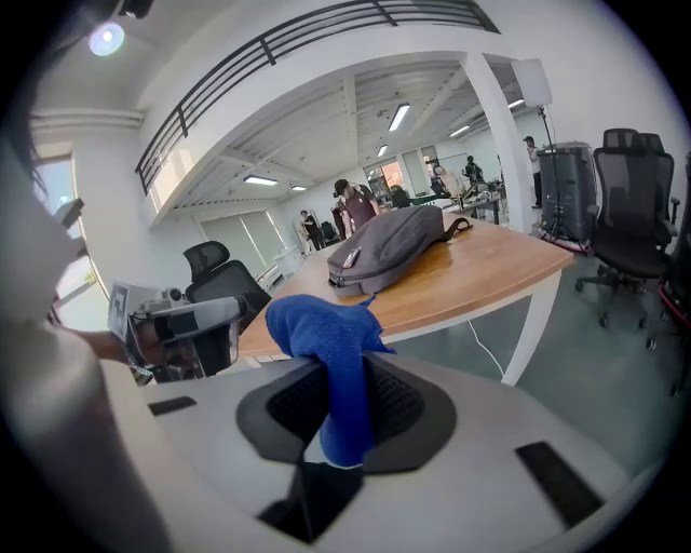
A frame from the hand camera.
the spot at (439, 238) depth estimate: 21.1 inches
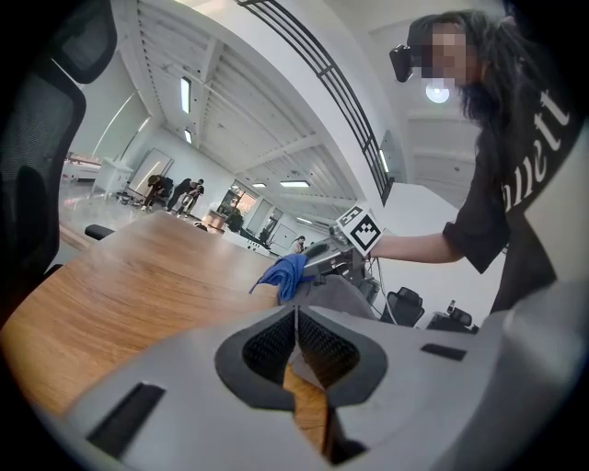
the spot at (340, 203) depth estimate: 140.9 inches
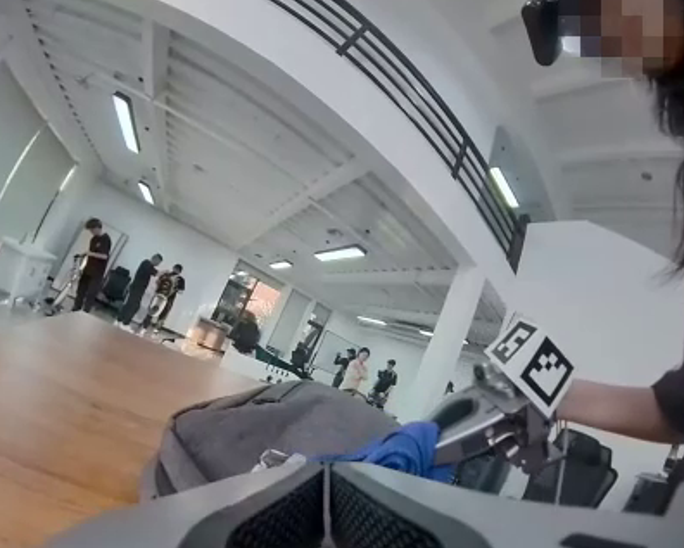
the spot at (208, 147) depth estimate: 118.3 inches
